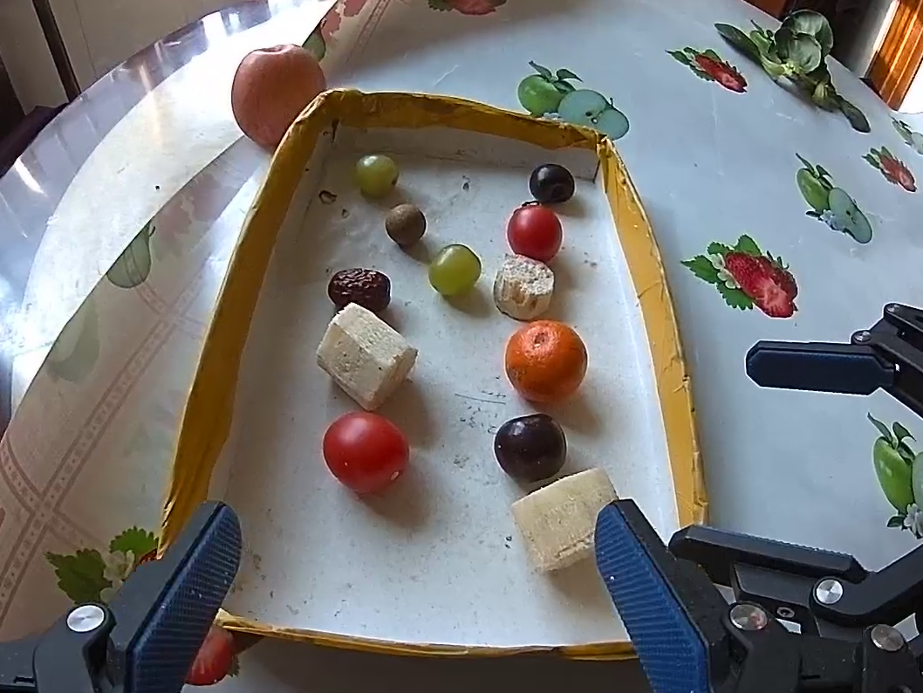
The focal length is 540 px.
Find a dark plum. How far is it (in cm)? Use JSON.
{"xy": [531, 447], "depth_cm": 20.3}
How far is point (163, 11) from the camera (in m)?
1.014
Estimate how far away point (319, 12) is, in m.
0.579
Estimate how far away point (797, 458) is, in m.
0.225
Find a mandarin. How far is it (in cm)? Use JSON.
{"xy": [546, 362], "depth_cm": 21.7}
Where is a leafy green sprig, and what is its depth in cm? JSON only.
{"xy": [797, 52], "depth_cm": 43.3}
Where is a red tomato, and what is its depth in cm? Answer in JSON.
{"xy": [365, 451], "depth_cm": 19.4}
